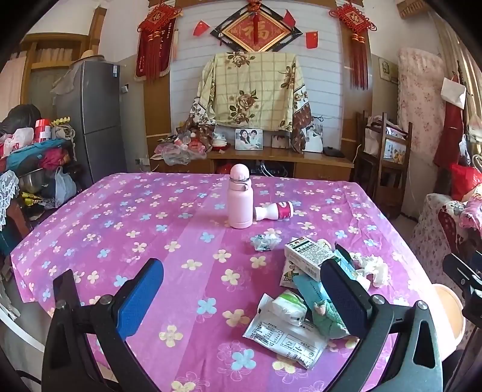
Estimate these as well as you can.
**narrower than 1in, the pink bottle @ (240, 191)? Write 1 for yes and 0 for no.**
0

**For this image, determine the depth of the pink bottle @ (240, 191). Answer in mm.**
454

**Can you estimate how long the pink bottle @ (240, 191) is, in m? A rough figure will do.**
0.17

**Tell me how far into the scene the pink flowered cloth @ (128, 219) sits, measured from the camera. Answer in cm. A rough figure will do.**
53

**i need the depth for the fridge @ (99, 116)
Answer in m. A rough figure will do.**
1.17

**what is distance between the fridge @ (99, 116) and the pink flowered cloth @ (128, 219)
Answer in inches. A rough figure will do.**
56

